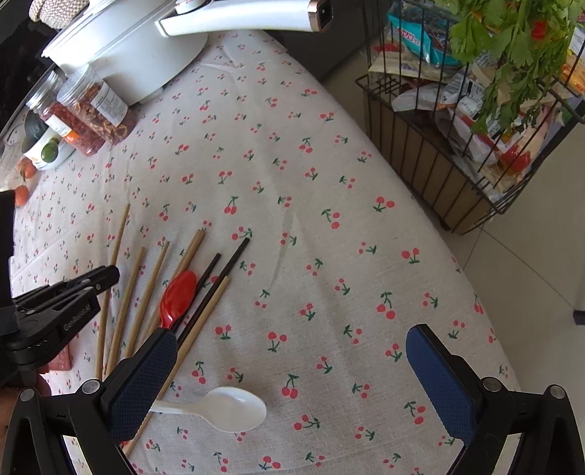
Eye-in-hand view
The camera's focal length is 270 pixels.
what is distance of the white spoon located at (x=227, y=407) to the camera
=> ~17.2 cm
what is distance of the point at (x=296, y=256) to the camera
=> ~20.8 cm
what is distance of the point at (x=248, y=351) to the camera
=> ~19.2 cm
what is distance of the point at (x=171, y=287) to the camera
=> ~20.6 cm
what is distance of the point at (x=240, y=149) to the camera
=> ~25.4 cm
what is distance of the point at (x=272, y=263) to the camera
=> ~21.0 cm
